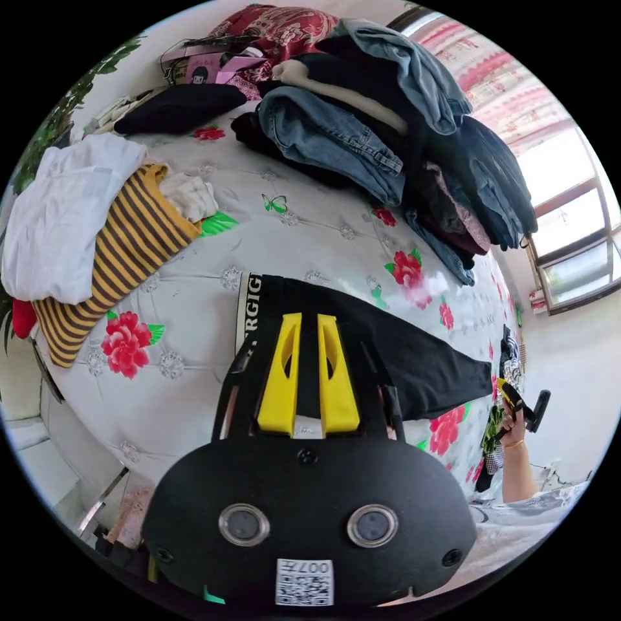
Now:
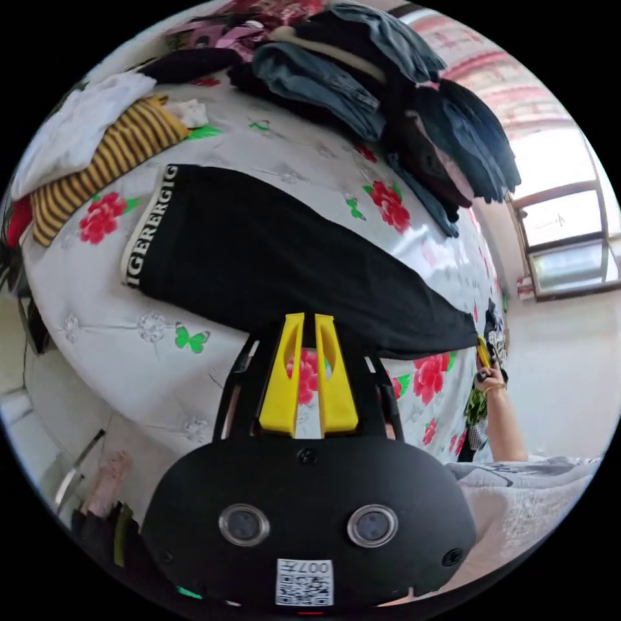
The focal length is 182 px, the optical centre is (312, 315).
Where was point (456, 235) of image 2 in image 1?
[472, 283]
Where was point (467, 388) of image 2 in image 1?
[483, 425]
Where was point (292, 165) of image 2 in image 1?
[318, 262]
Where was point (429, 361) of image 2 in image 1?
[444, 419]
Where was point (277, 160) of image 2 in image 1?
[302, 259]
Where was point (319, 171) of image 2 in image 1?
[344, 261]
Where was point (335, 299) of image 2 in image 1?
hidden
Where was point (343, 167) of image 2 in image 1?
[365, 246]
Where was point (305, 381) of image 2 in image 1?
hidden
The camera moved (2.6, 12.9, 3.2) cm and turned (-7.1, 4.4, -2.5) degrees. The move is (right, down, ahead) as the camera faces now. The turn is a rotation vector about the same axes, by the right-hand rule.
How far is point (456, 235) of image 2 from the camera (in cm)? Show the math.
In image 1: (472, 283)
Lens distortion: too large to triangulate
Estimated depth ≈ 48.1 cm
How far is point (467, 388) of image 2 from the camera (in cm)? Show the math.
In image 1: (483, 425)
Lens distortion: too large to triangulate
Estimated depth ≈ 53.0 cm
